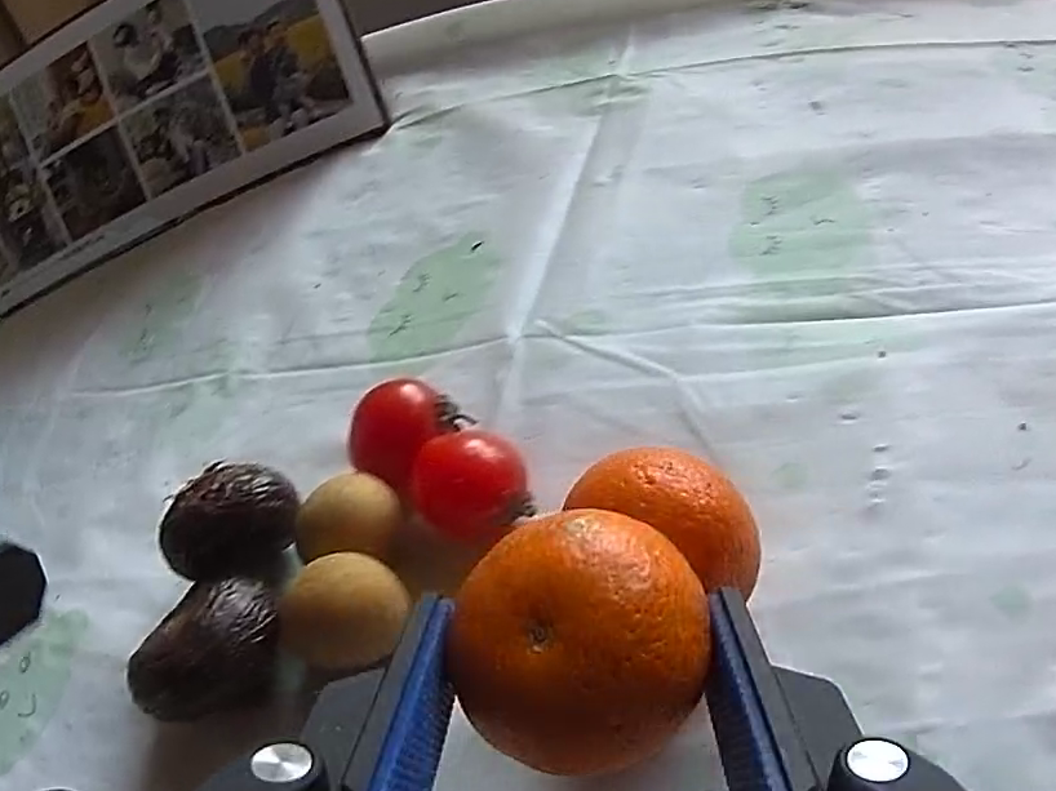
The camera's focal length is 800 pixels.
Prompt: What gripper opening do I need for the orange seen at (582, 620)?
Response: 37 millimetres or so.

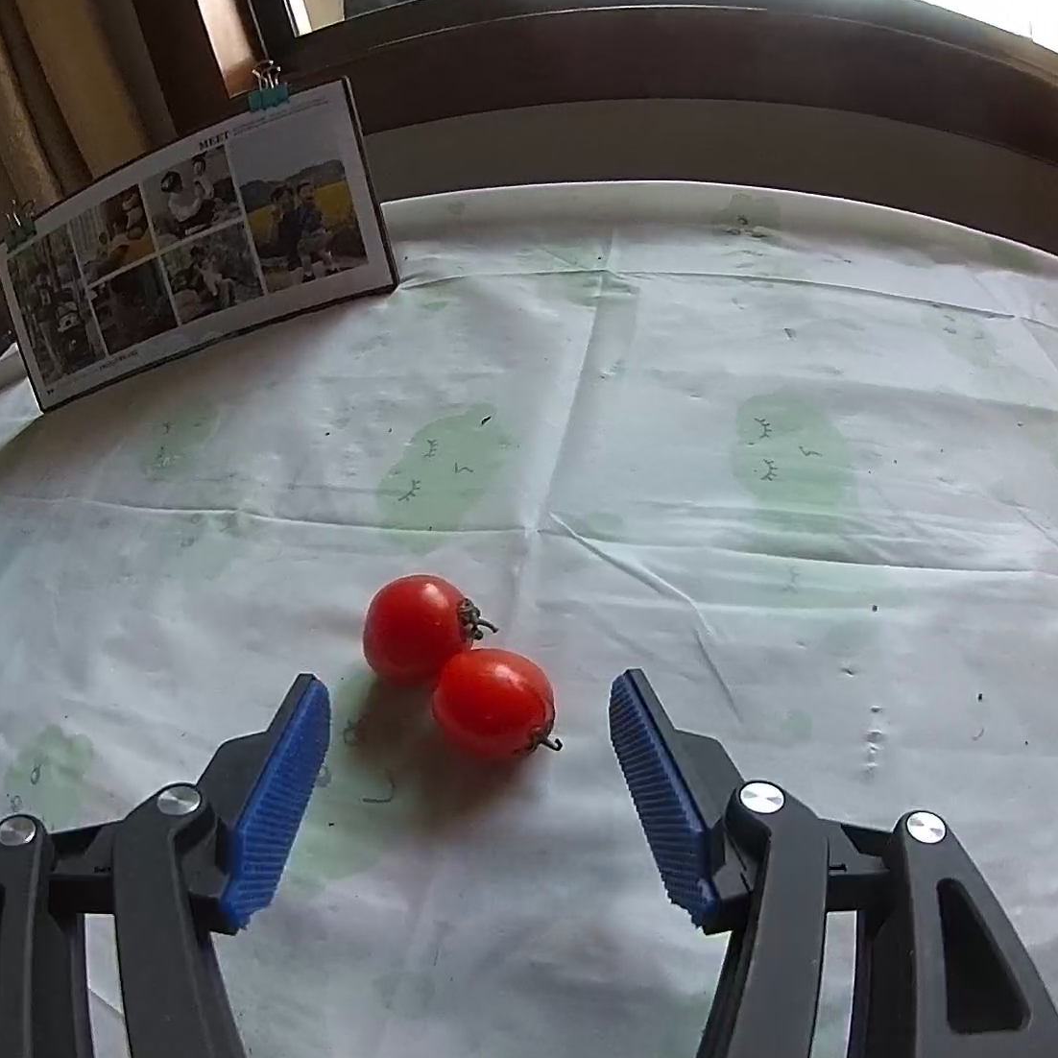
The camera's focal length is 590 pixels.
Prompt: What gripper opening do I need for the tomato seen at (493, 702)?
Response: 28 millimetres or so.

